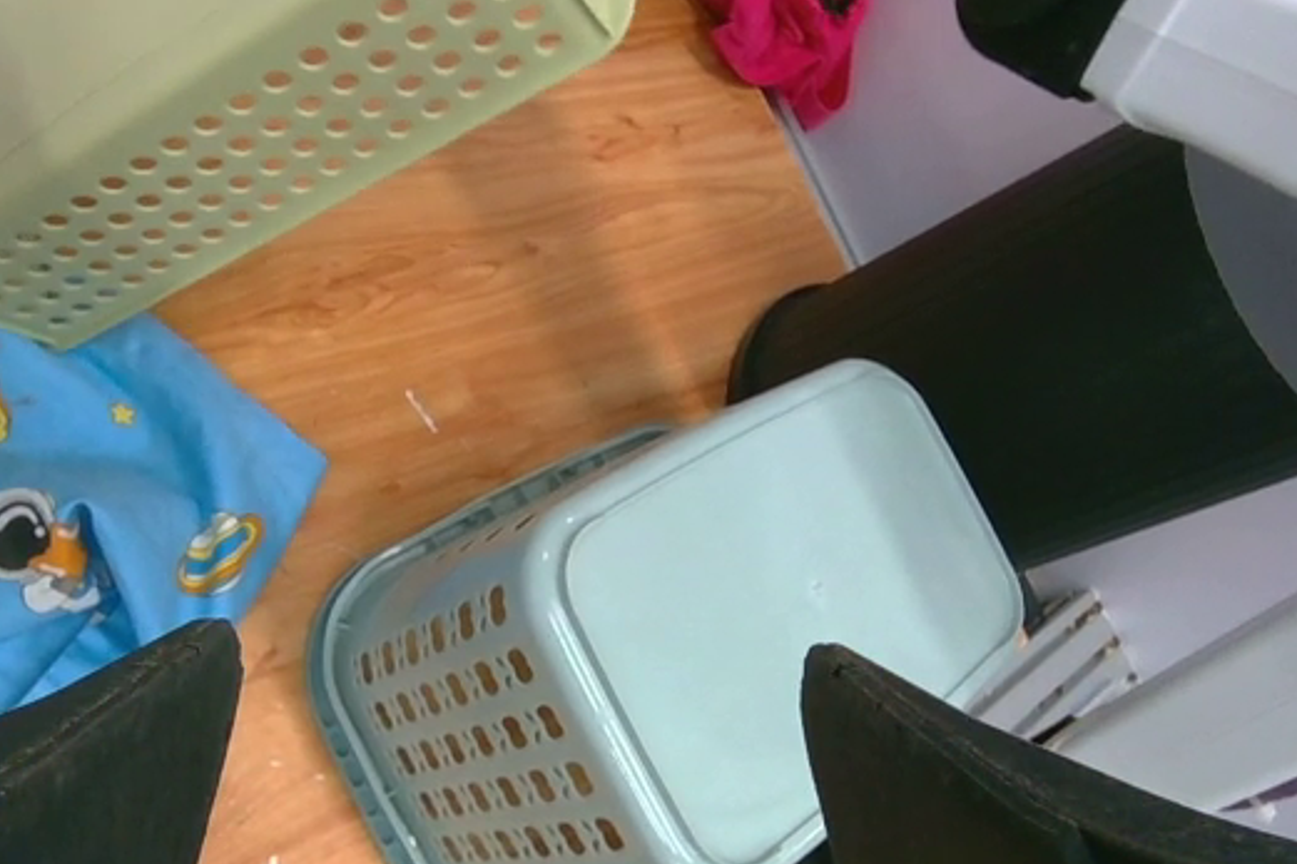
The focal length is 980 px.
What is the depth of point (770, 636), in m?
0.36
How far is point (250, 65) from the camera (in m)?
0.29
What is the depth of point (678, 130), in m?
0.67
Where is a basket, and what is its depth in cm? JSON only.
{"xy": [558, 678], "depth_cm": 32.3}
